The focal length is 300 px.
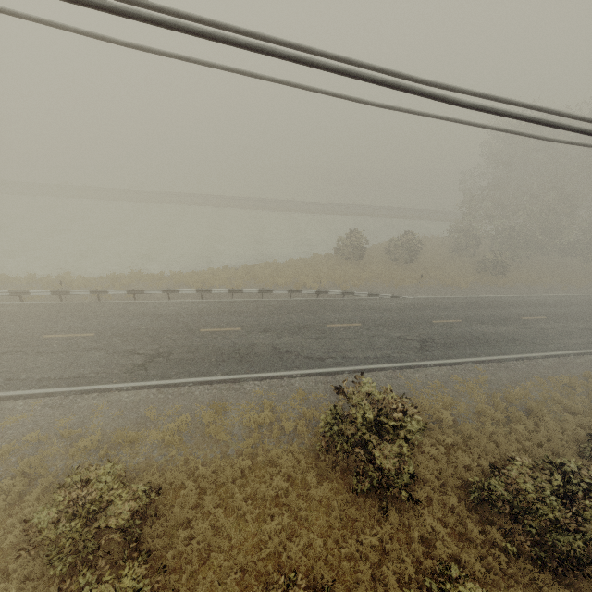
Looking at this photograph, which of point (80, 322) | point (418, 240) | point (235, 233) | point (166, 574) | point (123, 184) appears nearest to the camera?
point (166, 574)

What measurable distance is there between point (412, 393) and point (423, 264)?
61.5ft

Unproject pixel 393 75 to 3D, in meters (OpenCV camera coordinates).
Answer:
(1.32, -2.99, 4.02)

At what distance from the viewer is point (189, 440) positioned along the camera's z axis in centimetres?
1091

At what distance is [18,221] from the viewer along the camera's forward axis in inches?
1254

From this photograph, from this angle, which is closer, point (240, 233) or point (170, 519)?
point (170, 519)

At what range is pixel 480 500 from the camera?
952 centimetres

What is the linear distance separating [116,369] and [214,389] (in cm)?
456

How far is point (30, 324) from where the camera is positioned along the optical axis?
15.4 metres

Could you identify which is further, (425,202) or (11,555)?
(425,202)

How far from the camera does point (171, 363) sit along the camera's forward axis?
45.8 feet

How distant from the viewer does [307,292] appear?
20.8m

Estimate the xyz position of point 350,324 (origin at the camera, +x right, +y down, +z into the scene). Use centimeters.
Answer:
(337, 176, 1842)

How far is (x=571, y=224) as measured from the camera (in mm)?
29859

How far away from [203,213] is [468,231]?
111ft

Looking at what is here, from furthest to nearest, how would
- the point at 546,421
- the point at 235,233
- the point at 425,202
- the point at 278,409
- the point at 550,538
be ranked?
the point at 425,202
the point at 235,233
the point at 546,421
the point at 278,409
the point at 550,538

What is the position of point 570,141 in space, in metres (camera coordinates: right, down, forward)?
(5.79, -3.25, 6.25)

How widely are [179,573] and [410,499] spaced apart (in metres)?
6.78

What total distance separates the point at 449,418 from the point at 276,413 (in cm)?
726

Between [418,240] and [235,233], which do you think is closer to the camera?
[418,240]

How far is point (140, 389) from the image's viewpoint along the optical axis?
12.7 metres
